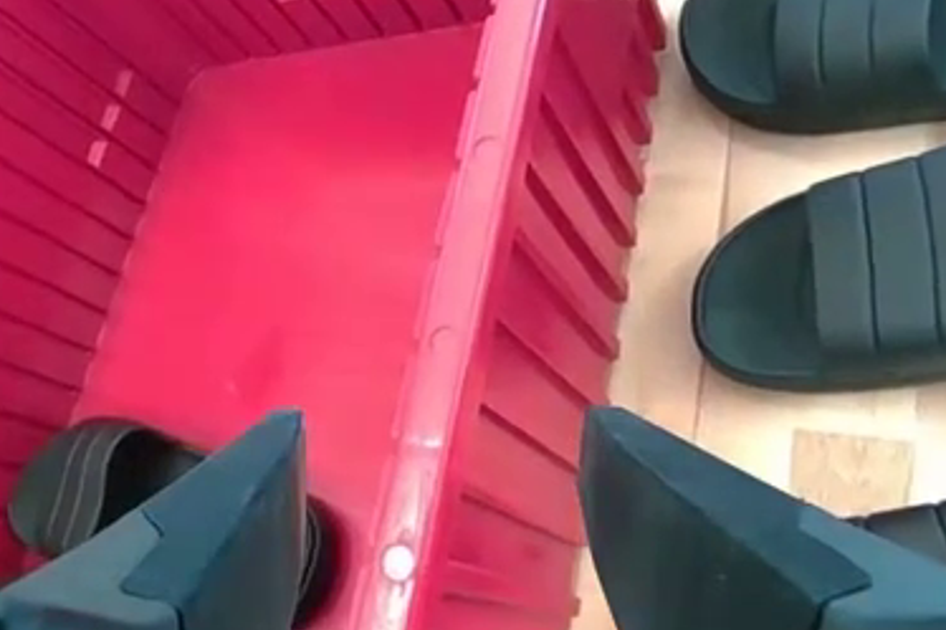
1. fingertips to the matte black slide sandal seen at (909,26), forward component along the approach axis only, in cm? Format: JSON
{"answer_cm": 29.1}
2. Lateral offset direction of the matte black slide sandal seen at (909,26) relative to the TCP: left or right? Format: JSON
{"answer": "right"}
